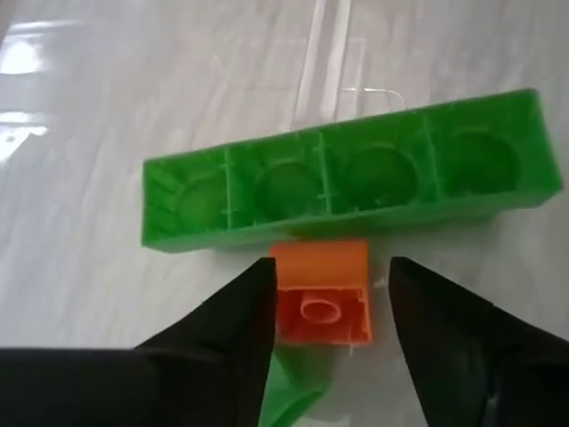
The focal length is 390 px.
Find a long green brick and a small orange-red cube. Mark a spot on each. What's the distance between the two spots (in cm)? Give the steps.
Long green brick: pixel (355, 184), depth: about 12.0 cm
Small orange-red cube: pixel (318, 295), depth: about 11.5 cm
Gap across the image: about 3.6 cm
Depth gap = 12.0 - 11.5 = 0.5 cm
Total distance = sqrt(gap across the image^2 + depth gap^2) = sqrt(3.6^2 + 0.5^2) = 3.6 cm
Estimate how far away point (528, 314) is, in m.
0.128
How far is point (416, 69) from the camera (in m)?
0.162
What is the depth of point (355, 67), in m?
0.170
